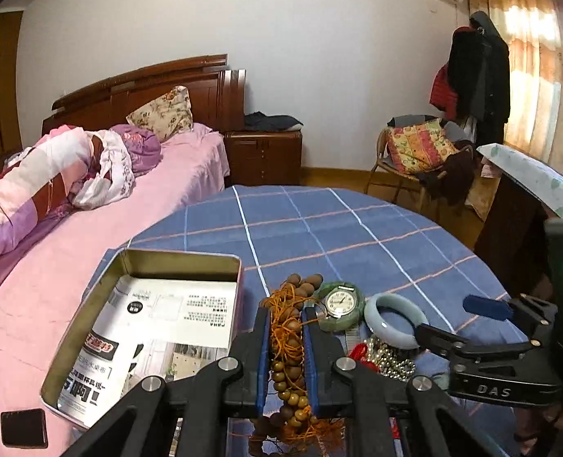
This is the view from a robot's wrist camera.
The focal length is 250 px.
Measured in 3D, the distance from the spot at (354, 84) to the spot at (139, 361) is 222.5 cm.
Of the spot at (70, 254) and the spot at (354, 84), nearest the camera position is the spot at (70, 254).
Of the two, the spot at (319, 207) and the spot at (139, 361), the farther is the spot at (319, 207).
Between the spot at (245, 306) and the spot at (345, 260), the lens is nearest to the spot at (245, 306).
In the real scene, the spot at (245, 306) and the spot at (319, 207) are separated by 23.8 cm, point to point.
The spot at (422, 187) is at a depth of 118.7 cm.
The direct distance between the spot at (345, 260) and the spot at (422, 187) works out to 112.7 cm.
